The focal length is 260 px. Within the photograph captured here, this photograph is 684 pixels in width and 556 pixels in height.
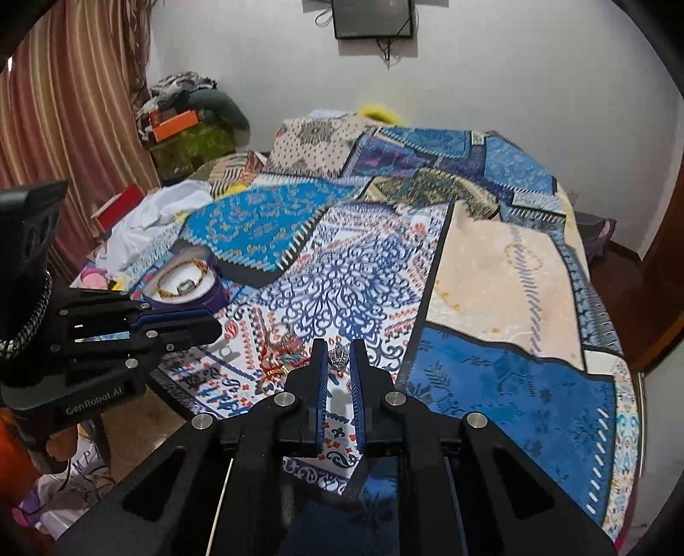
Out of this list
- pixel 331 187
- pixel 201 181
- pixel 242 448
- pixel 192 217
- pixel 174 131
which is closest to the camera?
pixel 242 448

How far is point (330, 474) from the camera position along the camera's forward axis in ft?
0.333

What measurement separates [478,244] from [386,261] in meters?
0.126

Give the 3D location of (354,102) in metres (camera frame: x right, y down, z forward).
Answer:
(0.119, -1.003, 1.217)

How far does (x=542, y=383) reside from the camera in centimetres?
13.5

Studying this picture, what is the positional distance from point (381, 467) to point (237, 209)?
383 mm

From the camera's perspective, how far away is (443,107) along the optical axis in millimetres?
1062

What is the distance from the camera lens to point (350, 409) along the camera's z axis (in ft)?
0.465

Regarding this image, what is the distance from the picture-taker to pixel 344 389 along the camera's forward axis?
153 millimetres

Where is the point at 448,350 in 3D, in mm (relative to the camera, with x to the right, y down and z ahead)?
(78, 46, 162)

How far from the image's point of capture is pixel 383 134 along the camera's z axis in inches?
24.63

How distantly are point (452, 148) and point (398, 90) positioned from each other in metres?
0.787

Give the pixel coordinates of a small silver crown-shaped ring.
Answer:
(338,358)

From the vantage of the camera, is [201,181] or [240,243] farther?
[201,181]

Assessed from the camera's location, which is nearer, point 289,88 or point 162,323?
point 162,323

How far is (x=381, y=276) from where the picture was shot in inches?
8.45

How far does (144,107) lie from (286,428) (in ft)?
7.400

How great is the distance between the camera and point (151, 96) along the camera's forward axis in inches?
51.84
